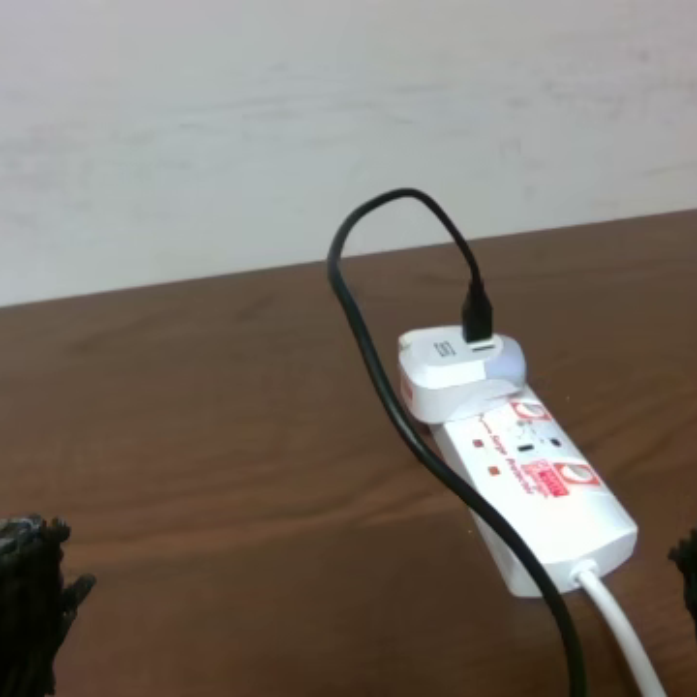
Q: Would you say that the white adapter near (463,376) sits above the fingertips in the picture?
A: Yes.
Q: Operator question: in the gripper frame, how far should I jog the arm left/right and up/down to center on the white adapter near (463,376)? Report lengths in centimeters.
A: Move 5.4cm right and 8.4cm down.
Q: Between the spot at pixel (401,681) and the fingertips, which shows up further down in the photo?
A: The spot at pixel (401,681) is further down in the photo.
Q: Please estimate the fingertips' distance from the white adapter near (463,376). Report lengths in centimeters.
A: 25.0cm in a straight line.
